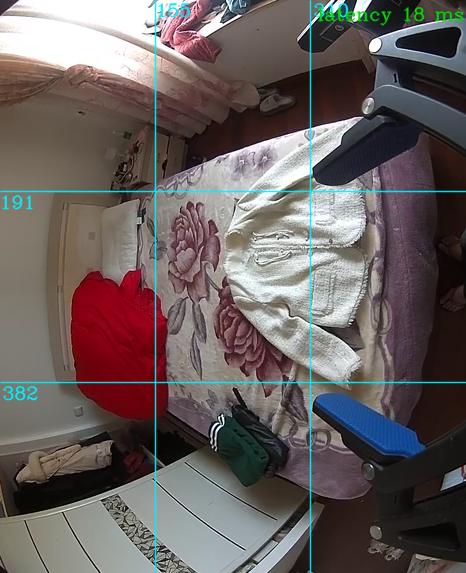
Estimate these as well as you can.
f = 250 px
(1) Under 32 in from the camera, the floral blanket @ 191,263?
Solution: Nope.
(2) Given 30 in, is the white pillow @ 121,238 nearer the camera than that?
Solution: Nope.
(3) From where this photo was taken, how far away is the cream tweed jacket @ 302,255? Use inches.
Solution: 26.7 in.
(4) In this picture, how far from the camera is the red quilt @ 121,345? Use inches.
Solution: 44.1 in.
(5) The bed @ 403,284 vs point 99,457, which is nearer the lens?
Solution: The bed @ 403,284.
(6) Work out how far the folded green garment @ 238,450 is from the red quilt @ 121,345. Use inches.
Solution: 28.7 in.
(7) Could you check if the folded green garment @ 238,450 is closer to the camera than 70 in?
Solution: Yep.
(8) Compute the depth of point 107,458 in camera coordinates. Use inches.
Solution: 47.5 in.
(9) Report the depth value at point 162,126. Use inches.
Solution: 55.4 in.
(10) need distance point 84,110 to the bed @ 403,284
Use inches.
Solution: 79.1 in.
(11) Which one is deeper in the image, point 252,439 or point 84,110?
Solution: Point 84,110.
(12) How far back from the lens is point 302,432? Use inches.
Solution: 27.2 in.
